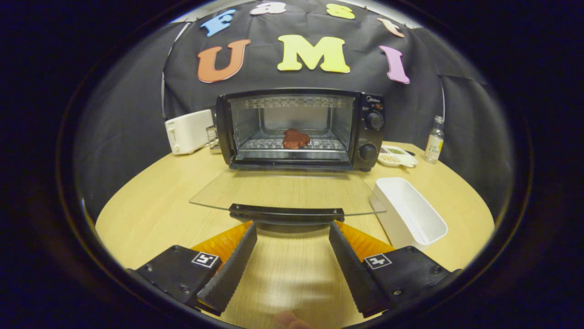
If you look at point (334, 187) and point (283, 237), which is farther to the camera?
point (334, 187)

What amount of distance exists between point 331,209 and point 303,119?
38.5 centimetres

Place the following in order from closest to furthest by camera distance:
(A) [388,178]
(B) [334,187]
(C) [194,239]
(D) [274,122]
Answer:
(C) [194,239], (A) [388,178], (B) [334,187], (D) [274,122]

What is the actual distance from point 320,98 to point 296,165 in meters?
0.169

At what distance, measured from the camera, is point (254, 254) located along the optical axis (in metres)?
0.142

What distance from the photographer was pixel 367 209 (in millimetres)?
213

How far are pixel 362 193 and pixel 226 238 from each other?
239 mm

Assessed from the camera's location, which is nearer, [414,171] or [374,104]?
[374,104]

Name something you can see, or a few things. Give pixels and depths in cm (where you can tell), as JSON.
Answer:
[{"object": "toaster oven", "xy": [301, 130]}, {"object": "door handle", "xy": [286, 213], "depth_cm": 15.0}, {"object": "worktop", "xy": [150, 215]}]

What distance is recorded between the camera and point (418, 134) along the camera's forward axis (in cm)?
63.8

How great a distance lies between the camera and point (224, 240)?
9.6cm

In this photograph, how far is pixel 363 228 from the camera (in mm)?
179

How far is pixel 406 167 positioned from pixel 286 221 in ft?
1.307

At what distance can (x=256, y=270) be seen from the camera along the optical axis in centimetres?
12.0

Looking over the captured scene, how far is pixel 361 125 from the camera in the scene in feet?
0.841

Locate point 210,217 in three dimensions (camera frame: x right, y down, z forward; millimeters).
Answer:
(-137, 93, 190)

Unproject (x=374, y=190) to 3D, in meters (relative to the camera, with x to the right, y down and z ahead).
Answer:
(0.129, 0.045, 0.216)

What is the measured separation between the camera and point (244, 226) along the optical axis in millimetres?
131
